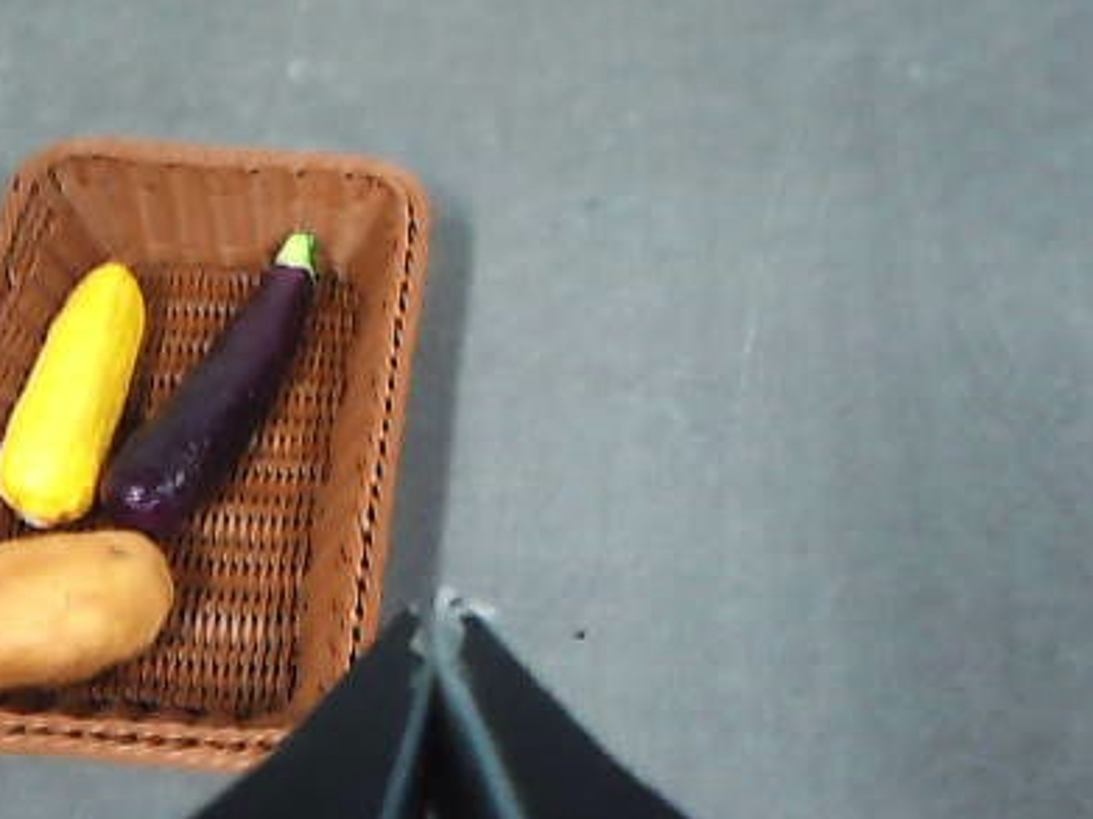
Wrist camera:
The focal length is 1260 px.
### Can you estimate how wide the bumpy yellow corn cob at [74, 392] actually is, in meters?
0.042 m.

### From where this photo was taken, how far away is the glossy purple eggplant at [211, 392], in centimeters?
52.9 cm.

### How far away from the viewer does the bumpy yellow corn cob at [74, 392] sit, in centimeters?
52.2 cm.

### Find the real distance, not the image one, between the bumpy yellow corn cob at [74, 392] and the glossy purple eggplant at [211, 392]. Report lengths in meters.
0.056 m.

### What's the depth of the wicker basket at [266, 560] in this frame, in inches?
20.9 in.

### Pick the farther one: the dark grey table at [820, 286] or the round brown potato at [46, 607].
The dark grey table.

